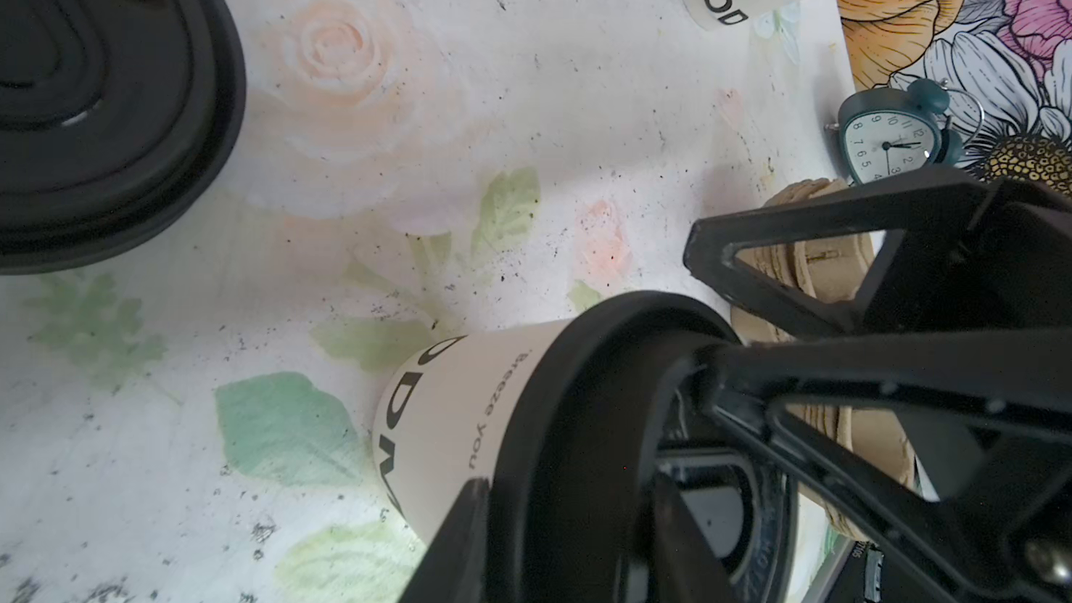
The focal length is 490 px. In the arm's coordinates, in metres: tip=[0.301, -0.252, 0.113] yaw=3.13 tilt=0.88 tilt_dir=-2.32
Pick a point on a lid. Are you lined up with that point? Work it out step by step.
Lid: at (569, 450)
Going straight down, the gripper lands at: (571, 507)
Error right in the image ≈ 0.001 m
Error up in the image ≈ 0.010 m
Image right, in the arm's axes = (cos(yaw), sin(yaw)) = (cos(3.13), sin(3.13)) = (-1.000, 0.012)
Image up, in the arm's axes = (-sin(yaw), cos(yaw)) = (-0.012, -1.000)
Move = error right * image right + error up * image up = 0.001 * (-1.000, 0.012) + 0.010 * (-0.012, -1.000) = (-0.001, -0.010) m
Target = tip + move = (0.301, -0.252) + (-0.001, -0.010) = (0.300, -0.262) m
Length of the move = sqrt((-0.001)^2 + (-0.010)^2) = 0.010 m
Lined up (within 0.02 m)? 0.010 < 0.02, so yes
